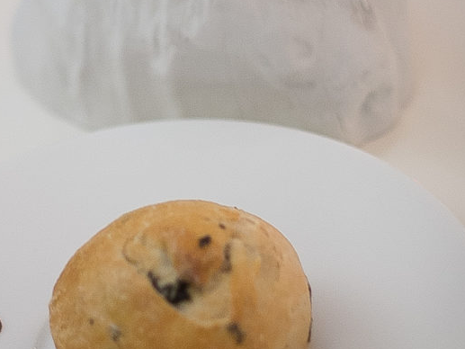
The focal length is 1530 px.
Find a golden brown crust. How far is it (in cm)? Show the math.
Pixel: (183, 312)
Endpoints: (51, 320), (310, 303)
Span in the image = √((310 - 51)² + (320 - 303)²) = 260 px
Real span ≈ 6.4 cm
Depth = focal length · real span / span in the image = 1530 · 6.4 / 260 = 37.7 cm
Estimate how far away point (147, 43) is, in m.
0.477
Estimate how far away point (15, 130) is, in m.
0.514
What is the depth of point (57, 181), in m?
0.444
